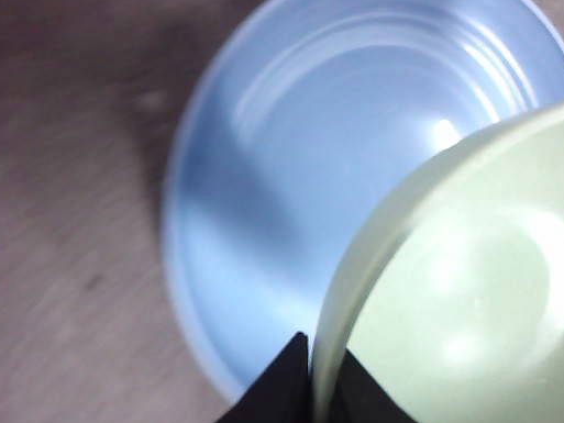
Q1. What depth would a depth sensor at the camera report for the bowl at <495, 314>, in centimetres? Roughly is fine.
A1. 16 cm.

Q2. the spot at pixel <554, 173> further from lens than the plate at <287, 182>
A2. No

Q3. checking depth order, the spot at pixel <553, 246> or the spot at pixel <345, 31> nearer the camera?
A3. The spot at pixel <553, 246> is nearer the lens.

